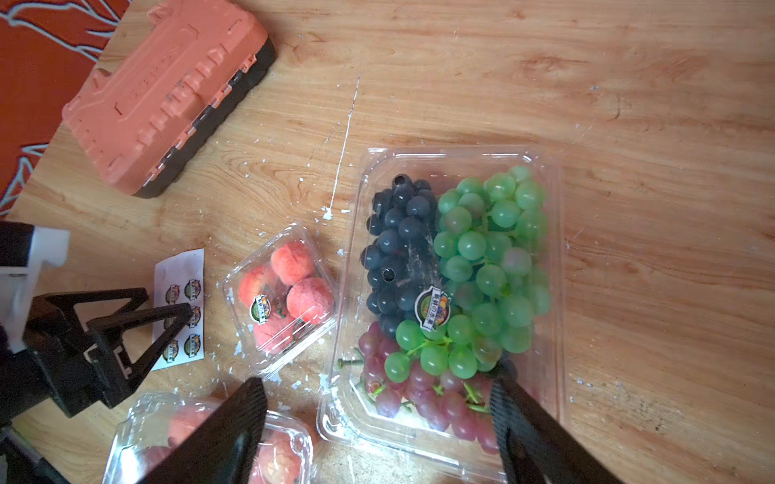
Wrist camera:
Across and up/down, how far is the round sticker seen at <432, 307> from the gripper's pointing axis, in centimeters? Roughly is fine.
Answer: Move the gripper 3cm right and 2cm down.
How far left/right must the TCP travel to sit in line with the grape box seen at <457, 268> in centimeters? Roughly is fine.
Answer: It's 5cm right.
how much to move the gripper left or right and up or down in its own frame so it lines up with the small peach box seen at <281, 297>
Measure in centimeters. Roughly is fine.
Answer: Move the gripper 9cm left and 7cm down.
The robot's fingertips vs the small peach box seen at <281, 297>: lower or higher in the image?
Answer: In the image, the robot's fingertips appear lower than the small peach box seen at <281, 297>.
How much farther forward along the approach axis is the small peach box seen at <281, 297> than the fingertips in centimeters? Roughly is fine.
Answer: 14cm.
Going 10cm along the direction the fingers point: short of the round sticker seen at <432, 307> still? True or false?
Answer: False.
